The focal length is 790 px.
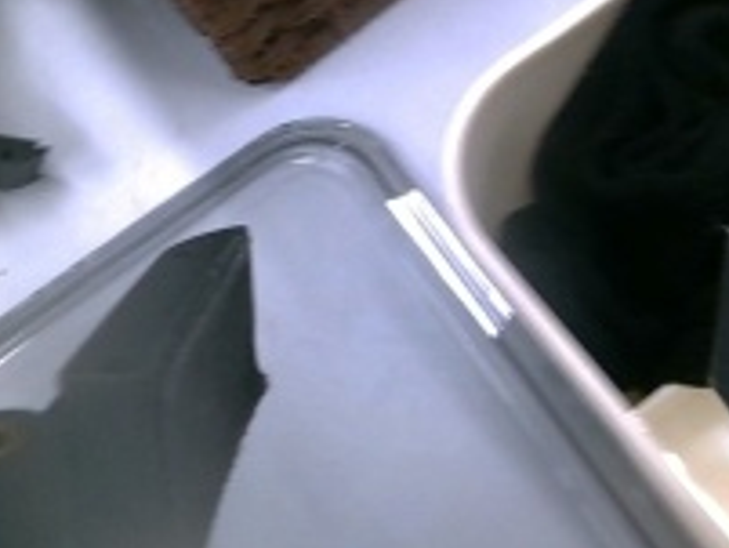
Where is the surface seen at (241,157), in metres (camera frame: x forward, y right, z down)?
(0.236, -0.036, -0.035)

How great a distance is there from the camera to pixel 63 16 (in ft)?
0.91

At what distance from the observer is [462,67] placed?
0.23 metres

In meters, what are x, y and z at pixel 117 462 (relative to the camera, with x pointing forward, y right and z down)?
(0.071, -0.021, 0.016)

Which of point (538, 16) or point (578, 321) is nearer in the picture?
point (578, 321)

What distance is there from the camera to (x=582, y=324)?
146 mm

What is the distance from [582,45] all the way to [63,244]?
172 mm

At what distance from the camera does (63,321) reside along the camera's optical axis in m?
0.24

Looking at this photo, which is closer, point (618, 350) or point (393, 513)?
point (618, 350)

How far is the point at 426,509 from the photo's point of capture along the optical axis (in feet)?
0.64

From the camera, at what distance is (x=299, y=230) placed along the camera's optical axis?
225 mm

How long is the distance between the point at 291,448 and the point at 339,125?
0.09 m

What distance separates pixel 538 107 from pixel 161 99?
0.477ft

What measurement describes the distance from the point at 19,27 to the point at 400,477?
0.677ft

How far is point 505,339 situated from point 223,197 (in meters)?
0.09

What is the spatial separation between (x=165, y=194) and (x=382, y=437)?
0.10 metres

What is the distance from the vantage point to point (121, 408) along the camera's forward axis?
2.75 inches

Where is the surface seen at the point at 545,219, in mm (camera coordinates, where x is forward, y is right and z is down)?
(157, 37, -11)

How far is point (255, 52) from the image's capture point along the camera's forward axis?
8.84 inches

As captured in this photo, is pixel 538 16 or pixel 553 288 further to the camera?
pixel 538 16

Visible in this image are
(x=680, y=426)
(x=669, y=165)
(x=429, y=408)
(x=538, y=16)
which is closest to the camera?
(x=669, y=165)

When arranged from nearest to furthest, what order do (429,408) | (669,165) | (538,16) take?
(669,165), (429,408), (538,16)

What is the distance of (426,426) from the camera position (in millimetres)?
199
